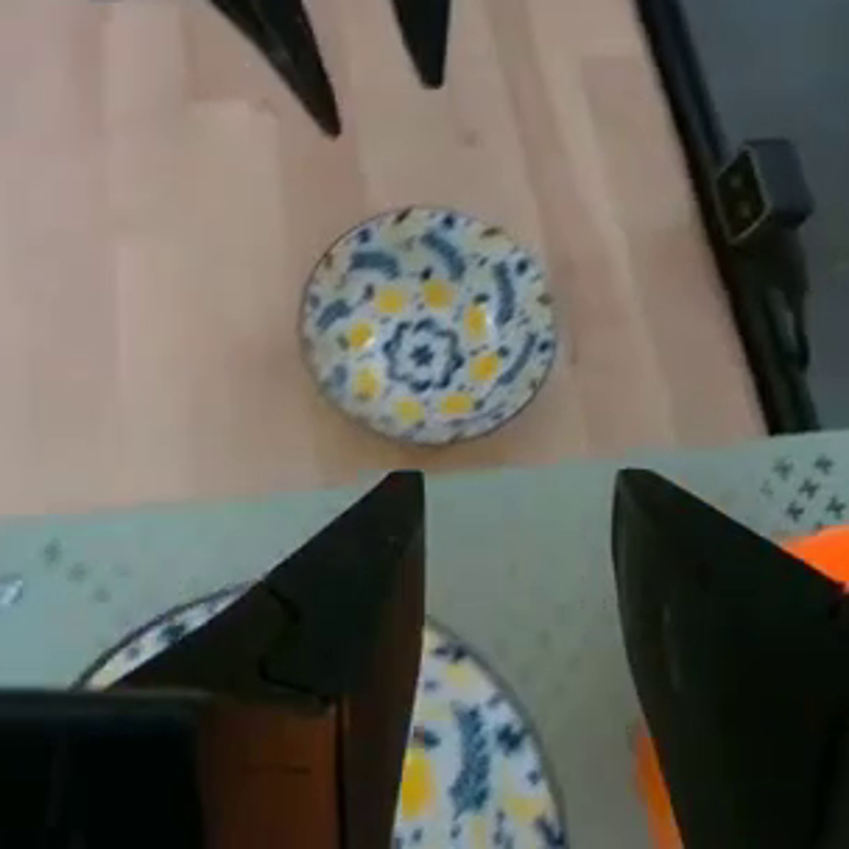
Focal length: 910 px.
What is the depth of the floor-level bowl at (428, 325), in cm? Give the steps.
Actual size ≈ 12.2 cm
Edges: (303, 325), (557, 325)
Apparent size = 557 − 303 = 254 px
Distance = focal length × actual size / apparent size = 910 × 12.2 / 254 = 43.7 cm
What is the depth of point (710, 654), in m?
0.078
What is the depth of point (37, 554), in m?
0.303
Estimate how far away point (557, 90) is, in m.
0.556
